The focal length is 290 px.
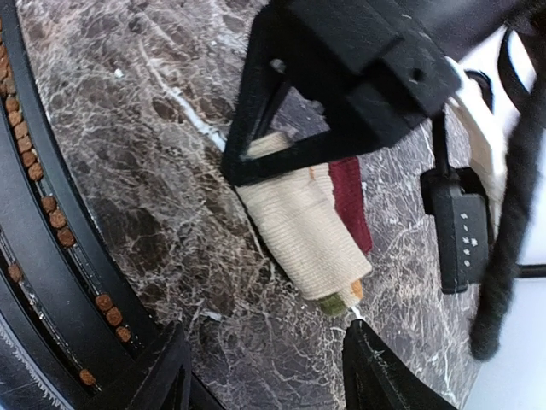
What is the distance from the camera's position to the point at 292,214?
13.4 centimetres

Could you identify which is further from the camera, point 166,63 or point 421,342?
point 421,342

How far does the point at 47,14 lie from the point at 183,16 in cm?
8.4

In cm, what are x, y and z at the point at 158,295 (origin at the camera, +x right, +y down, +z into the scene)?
(-5.0, 4.2, 12.6)

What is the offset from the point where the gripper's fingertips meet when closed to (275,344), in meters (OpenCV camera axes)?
(0.006, 0.029, 0.063)

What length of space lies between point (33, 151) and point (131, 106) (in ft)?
0.18

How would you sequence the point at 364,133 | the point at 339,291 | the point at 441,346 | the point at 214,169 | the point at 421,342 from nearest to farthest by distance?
the point at 364,133 → the point at 339,291 → the point at 214,169 → the point at 421,342 → the point at 441,346

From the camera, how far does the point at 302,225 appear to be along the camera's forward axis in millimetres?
133

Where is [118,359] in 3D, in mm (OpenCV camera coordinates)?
(-67, 70, 109)

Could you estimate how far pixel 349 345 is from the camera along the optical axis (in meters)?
0.09

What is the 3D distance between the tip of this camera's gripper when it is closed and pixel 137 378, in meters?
0.05

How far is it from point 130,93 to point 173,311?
110 millimetres

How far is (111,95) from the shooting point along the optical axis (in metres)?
0.12

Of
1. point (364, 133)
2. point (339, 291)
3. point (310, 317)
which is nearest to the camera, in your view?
point (364, 133)

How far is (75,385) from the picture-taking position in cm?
9.4

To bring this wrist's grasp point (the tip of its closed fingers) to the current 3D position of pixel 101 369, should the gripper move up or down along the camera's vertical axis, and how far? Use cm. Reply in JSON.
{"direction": "down", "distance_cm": 2.2}

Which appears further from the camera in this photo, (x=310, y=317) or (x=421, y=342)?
(x=421, y=342)

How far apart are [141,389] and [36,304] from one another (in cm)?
8.0

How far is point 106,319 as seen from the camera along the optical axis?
0.11 meters

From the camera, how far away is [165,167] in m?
0.14

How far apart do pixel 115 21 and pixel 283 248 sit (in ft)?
0.51

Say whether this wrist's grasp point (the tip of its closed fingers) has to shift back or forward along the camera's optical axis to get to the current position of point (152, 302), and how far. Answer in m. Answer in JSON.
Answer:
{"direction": "forward", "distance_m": 0.030}

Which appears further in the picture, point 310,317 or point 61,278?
point 310,317

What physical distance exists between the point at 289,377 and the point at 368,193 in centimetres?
14.9

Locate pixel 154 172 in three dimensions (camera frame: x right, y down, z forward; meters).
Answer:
(-0.053, -0.016, 0.133)

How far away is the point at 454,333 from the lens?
11.95 inches

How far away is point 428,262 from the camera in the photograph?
27.0cm
